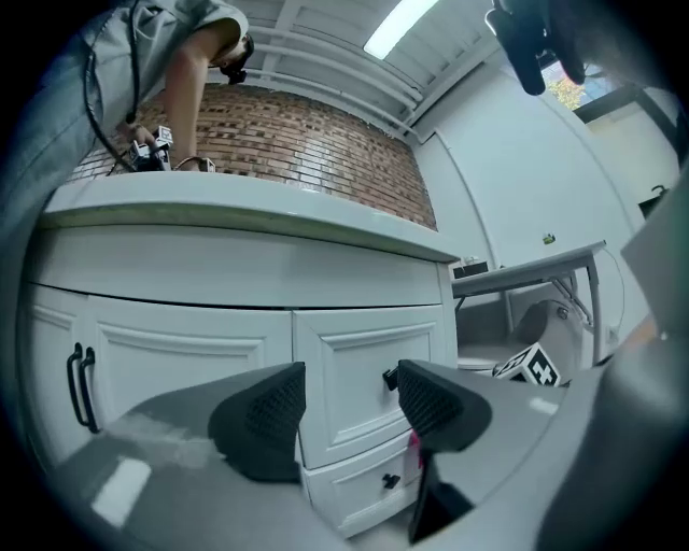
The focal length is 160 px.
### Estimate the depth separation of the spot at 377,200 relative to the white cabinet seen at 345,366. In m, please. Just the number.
0.814

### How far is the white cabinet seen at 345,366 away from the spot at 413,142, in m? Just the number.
2.301

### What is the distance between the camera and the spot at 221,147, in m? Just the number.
0.607

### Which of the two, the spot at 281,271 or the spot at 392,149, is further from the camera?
spot at 392,149

